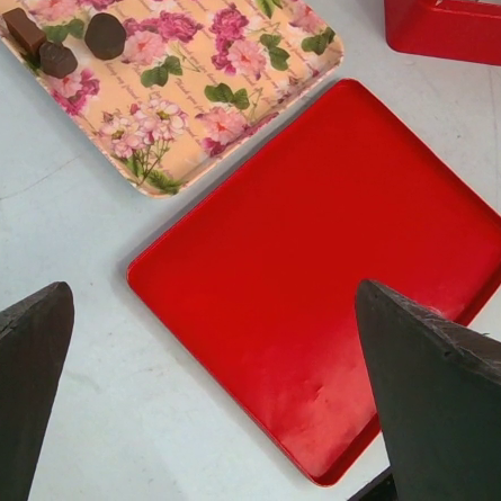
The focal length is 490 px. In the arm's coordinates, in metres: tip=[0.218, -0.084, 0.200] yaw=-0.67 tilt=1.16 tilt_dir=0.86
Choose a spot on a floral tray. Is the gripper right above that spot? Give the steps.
Floral tray: pixel (229, 50)
Spot straight below the gripper: (186, 332)
Gap right in the image ≈ 0.031 m
Gap up in the image ≈ 0.228 m
Image right, in the arm's axes = (cos(yaw), sin(yaw)) = (cos(-0.67), sin(-0.67)) = (0.784, -0.621)
Image up, in the arm's axes = (-sin(yaw), cos(yaw)) = (0.621, 0.784)
Move = gap right × image right + gap up × image up = 0.031 × (0.784, -0.621) + 0.228 × (0.621, 0.784) = (0.166, 0.160) m
New position = tip + move = (0.218, -0.084) + (0.166, 0.160) = (0.384, 0.076) m
Length of the move = √(0.166² + 0.160²) = 0.231 m
Lined up (within 0.02 m)? 0.231 ≥ 0.02, so no
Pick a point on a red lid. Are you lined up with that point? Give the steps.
Red lid: pixel (345, 208)
Spot straight below the gripper: (186, 332)
Gap right in the image ≈ 0.121 m
Gap up in the image ≈ 0.095 m
Image right, in the arm's axes = (cos(yaw), sin(yaw)) = (cos(-0.67), sin(-0.67)) = (0.784, -0.621)
Image up, in the arm's axes = (-sin(yaw), cos(yaw)) = (0.621, 0.784)
Move = gap right × image right + gap up × image up = 0.121 × (0.784, -0.621) + 0.095 × (0.621, 0.784) = (0.154, -0.001) m
New position = tip + move = (0.218, -0.084) + (0.154, -0.001) = (0.372, -0.085) m
Length of the move = √(0.154² + (-0.001)²) = 0.154 m
Lined up (within 0.02 m)? 0.154 ≥ 0.02, so no
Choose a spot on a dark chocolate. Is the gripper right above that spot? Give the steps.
Dark chocolate: pixel (106, 34)
Spot straight below the gripper: (186, 332)
Gap right in the image ≈ -0.066 m
Gap up in the image ≈ 0.220 m
Image right, in the arm's axes = (cos(yaw), sin(yaw)) = (cos(-0.67), sin(-0.67)) = (0.784, -0.621)
Image up, in the arm's axes = (-sin(yaw), cos(yaw)) = (0.621, 0.784)
Move = gap right × image right + gap up × image up = -0.066 × (0.784, -0.621) + 0.220 × (0.621, 0.784) = (0.085, 0.213) m
New position = tip + move = (0.218, -0.084) + (0.085, 0.213) = (0.303, 0.129) m
Length of the move = √(0.085² + 0.213²) = 0.229 m
Lined up (within 0.02 m)? 0.229 ≥ 0.02, so no
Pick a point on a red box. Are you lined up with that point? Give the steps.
Red box: pixel (467, 30)
Spot straight below the gripper: (186, 332)
Gap right in the image ≈ 0.222 m
Gap up in the image ≈ 0.238 m
Image right, in the arm's axes = (cos(yaw), sin(yaw)) = (cos(-0.67), sin(-0.67)) = (0.784, -0.621)
Image up, in the arm's axes = (-sin(yaw), cos(yaw)) = (0.621, 0.784)
Move = gap right × image right + gap up × image up = 0.222 × (0.784, -0.621) + 0.238 × (0.621, 0.784) = (0.322, 0.049) m
New position = tip + move = (0.218, -0.084) + (0.322, 0.049) = (0.540, -0.035) m
Length of the move = √(0.322² + 0.049²) = 0.326 m
Lined up (within 0.02 m)? 0.326 ≥ 0.02, so no
